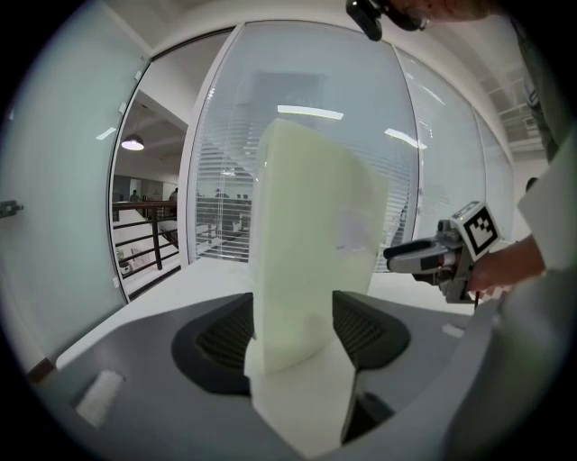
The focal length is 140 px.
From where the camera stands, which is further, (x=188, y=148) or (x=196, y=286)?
(x=188, y=148)

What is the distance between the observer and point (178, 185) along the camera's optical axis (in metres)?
0.48

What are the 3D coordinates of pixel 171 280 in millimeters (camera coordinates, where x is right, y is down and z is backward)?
(-355, 157, -317)

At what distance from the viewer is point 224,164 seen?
49.7cm

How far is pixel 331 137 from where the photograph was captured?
1.558 ft

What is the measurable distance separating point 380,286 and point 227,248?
0.62m

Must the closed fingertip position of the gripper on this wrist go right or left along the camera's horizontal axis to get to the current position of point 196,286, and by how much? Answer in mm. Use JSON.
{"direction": "left", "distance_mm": 272}

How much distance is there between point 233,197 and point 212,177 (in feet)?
0.42

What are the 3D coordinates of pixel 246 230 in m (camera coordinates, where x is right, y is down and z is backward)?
(-0.178, 0.010, -0.542)

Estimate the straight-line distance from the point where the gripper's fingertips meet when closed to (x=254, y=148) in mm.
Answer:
554

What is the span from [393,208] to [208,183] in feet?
2.65

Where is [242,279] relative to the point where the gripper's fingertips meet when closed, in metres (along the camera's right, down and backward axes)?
(-0.160, 0.113, -0.303)

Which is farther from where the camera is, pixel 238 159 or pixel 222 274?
pixel 238 159

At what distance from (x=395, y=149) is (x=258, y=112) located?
621mm

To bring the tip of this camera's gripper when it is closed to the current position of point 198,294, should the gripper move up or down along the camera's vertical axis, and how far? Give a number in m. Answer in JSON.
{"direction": "down", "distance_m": 0.118}

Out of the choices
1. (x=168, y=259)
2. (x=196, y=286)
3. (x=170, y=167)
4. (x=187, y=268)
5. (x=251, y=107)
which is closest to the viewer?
(x=196, y=286)

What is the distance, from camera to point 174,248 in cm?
193.5

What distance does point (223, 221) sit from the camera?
0.54 metres

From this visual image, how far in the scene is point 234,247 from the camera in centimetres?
55.2

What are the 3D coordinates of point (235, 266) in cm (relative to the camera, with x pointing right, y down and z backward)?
(-21.3, 15.2, -50.4)

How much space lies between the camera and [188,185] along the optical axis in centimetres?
49.6

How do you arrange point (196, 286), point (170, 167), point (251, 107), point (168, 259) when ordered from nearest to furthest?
point (196, 286) → point (251, 107) → point (168, 259) → point (170, 167)

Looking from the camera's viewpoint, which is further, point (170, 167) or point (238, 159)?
point (170, 167)

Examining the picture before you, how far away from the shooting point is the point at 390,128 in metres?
0.45

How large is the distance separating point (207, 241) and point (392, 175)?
86.6 centimetres

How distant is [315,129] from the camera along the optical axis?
0.47m

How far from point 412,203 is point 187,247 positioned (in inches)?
41.49
